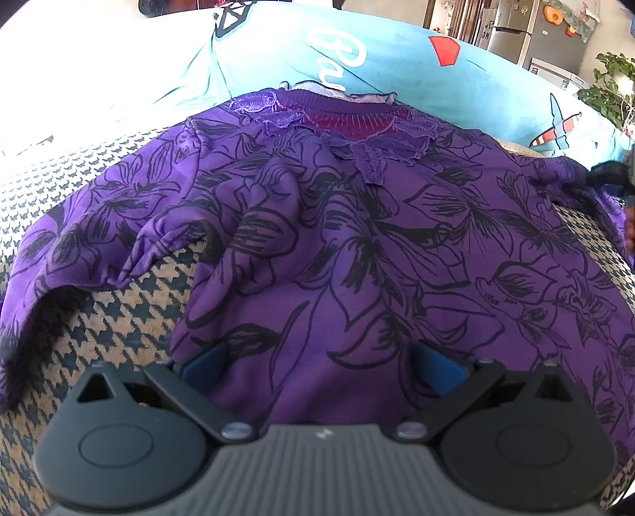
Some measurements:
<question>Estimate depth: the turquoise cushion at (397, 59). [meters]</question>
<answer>0.342 m</answer>
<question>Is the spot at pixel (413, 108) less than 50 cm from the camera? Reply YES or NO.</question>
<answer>YES</answer>
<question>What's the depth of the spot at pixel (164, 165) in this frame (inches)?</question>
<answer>9.7 in</answer>
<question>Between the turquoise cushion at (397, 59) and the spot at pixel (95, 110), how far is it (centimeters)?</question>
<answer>46.9 cm</answer>
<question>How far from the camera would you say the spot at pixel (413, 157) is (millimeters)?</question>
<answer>299 mm</answer>
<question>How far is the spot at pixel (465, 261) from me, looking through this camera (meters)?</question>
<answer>0.205 m</answer>
